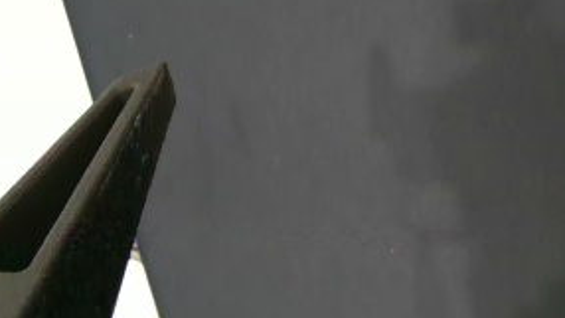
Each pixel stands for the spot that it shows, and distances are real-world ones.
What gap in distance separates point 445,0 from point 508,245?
5.38 inches

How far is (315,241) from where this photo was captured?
379 mm

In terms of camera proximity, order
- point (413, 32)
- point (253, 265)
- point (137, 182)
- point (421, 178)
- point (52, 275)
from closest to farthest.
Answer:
point (52, 275), point (137, 182), point (413, 32), point (421, 178), point (253, 265)

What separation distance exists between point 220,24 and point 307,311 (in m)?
0.177

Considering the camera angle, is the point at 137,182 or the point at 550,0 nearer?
the point at 137,182

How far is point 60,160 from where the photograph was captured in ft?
0.315

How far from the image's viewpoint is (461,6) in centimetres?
31.3

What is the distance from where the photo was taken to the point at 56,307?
0.082 m

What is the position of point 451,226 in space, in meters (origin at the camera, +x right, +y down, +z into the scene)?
(0.094, 0.037, 0.349)

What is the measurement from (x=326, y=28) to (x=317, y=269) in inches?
5.58

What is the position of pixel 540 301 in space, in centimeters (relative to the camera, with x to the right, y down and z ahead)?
(14.2, 7.8, 34.3)

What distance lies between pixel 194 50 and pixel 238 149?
6.2 centimetres

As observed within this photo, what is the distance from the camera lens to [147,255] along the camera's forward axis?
0.422 m

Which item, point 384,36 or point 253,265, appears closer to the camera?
point 384,36

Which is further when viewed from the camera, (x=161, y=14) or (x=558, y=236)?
(x=161, y=14)

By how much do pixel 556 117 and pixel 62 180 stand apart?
278 mm

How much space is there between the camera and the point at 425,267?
1.184ft

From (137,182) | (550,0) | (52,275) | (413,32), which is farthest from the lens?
(413,32)

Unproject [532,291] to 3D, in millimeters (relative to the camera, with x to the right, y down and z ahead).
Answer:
(137, 73, 343)

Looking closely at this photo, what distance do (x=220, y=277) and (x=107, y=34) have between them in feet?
0.526

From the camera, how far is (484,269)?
1.147ft

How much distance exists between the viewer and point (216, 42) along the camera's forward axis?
36.3 centimetres

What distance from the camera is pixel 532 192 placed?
1.077 feet
